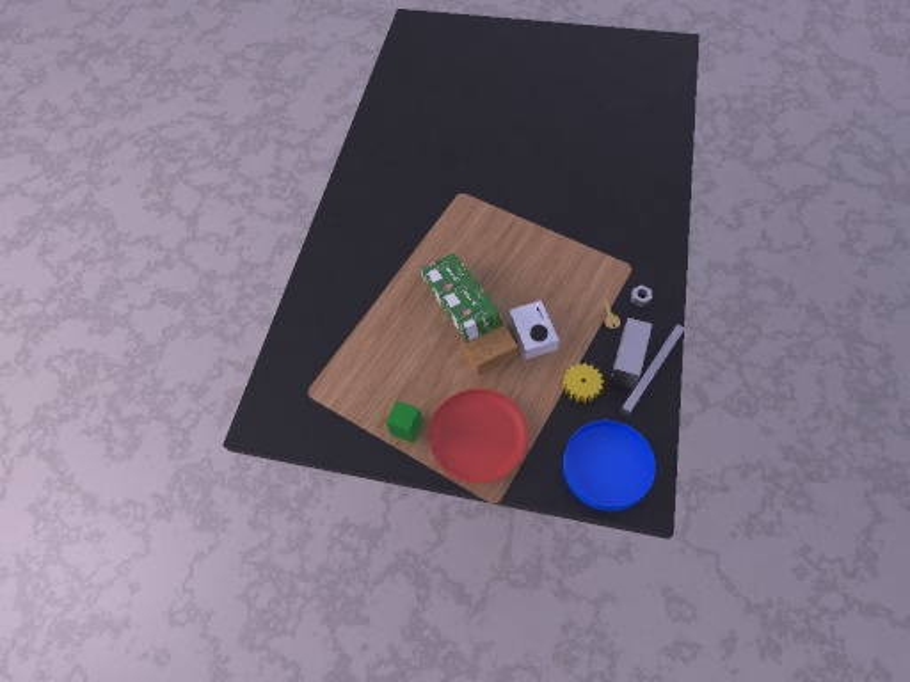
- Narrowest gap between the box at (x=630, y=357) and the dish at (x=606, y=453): 62 millimeters
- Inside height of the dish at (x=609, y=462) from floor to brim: 19 millimeters
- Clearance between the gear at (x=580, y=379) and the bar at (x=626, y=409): 35 millimeters
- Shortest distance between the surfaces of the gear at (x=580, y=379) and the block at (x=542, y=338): 36 millimeters
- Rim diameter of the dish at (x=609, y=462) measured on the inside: 109 millimeters
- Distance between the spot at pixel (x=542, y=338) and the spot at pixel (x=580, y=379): 75 millimeters
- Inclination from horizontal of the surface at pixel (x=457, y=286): 14 deg
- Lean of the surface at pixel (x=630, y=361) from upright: 89 deg
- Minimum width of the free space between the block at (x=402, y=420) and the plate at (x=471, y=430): 12 millimeters
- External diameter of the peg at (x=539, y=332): 24 millimeters
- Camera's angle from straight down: 28 deg
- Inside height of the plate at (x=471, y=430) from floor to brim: 9 millimeters
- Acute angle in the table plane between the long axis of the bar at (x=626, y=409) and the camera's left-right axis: 53 deg
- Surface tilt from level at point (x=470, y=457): 0 deg
